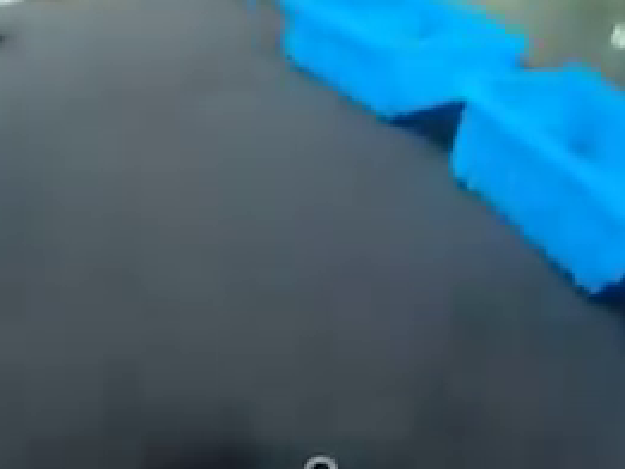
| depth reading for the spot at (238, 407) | 15 cm |
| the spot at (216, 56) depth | 36 cm |
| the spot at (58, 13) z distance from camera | 42 cm |
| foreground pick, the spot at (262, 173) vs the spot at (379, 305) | the spot at (379, 305) |
